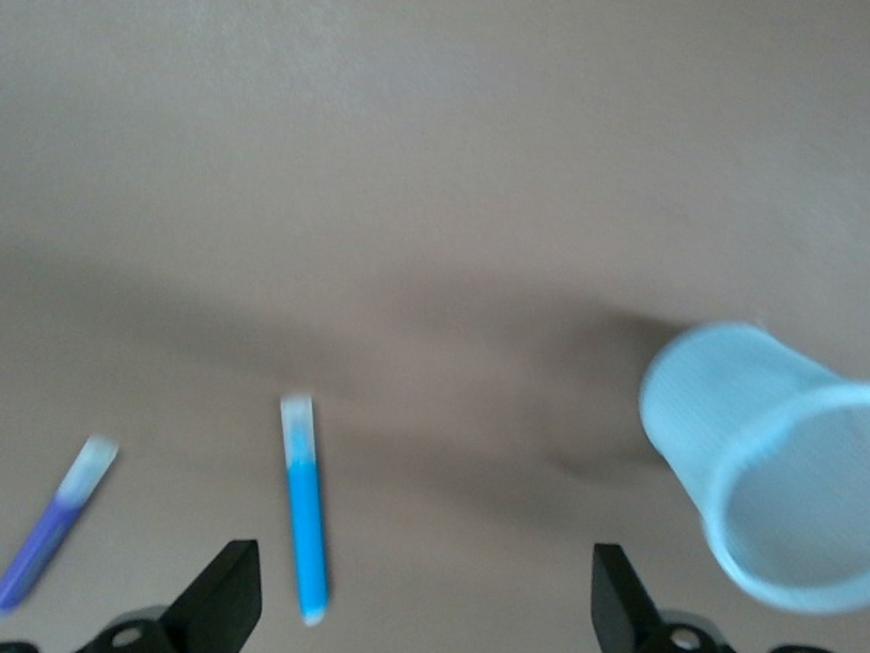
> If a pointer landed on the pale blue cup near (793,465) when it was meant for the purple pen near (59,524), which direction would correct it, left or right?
left
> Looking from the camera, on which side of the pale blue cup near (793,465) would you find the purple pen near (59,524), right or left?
left
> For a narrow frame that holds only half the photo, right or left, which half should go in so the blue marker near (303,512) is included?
left
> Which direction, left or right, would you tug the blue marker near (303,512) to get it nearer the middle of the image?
right
